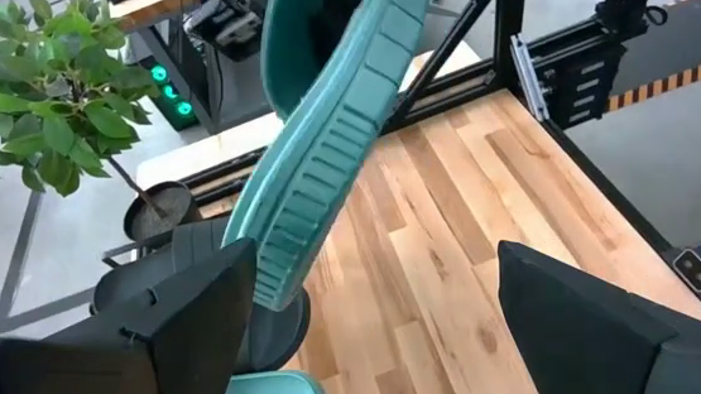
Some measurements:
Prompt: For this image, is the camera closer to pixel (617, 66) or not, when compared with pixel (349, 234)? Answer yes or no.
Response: no

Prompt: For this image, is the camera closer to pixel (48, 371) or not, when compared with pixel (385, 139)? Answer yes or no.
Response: yes

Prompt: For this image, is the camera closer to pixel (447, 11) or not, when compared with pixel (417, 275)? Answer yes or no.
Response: no

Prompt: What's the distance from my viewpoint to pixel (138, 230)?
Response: 661 mm

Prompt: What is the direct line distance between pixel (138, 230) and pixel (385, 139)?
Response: 461 mm

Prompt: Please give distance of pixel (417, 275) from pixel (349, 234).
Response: 134 mm

